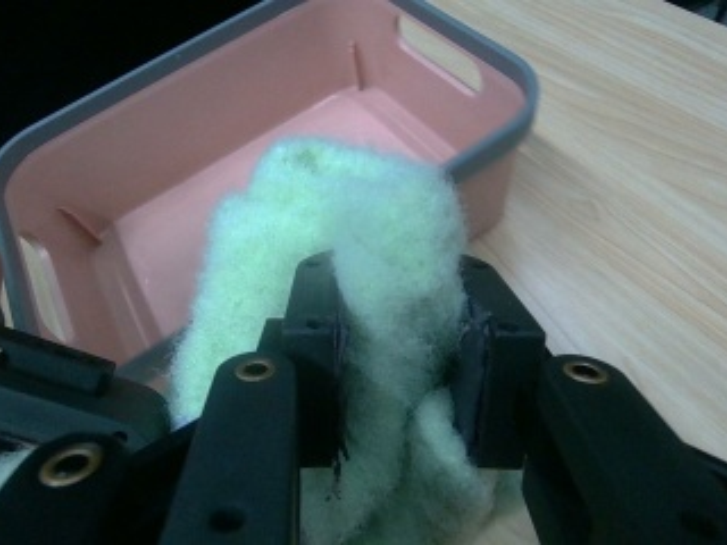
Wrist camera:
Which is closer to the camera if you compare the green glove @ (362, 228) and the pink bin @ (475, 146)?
The green glove
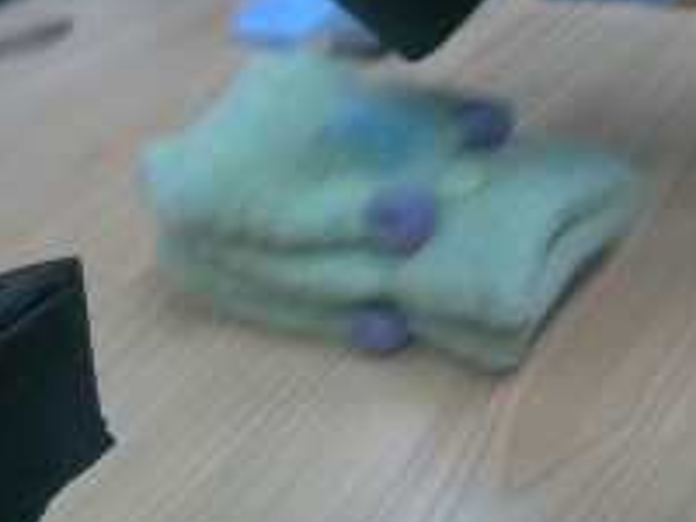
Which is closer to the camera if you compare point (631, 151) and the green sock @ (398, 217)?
The green sock @ (398, 217)
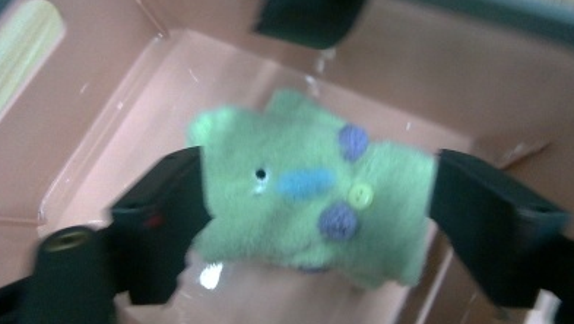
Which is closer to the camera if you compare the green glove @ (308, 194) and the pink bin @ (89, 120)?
The green glove
